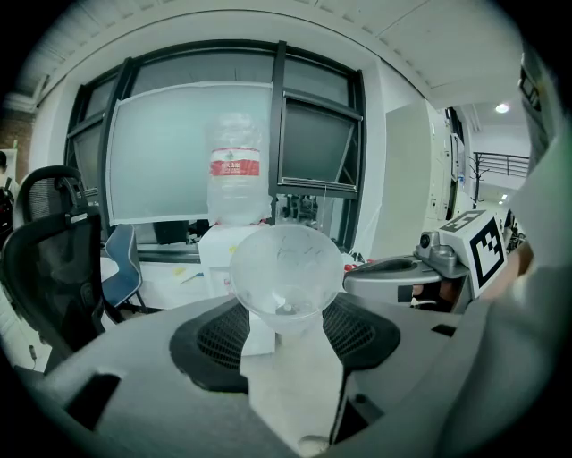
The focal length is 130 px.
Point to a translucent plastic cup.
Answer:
(286, 267)

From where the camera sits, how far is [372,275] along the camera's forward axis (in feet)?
0.404

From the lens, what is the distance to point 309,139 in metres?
1.187

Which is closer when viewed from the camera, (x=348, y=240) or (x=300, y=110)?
(x=300, y=110)

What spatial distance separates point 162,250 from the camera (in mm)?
1063

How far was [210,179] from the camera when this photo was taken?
449 mm

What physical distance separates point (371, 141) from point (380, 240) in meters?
0.970

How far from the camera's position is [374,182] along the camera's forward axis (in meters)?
1.121

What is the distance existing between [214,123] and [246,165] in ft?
0.661

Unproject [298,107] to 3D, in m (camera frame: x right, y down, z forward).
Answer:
(0.120, -1.111, 1.017)

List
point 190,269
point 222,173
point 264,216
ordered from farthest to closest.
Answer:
point 190,269, point 264,216, point 222,173

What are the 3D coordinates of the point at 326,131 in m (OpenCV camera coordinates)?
(0.418, -0.976, 1.192)

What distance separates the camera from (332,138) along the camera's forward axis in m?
1.238

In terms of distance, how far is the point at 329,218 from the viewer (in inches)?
71.87

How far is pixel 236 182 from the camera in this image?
1.477 ft

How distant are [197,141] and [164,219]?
71.2 centimetres

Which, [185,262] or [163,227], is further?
[163,227]

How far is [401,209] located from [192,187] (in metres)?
1.676
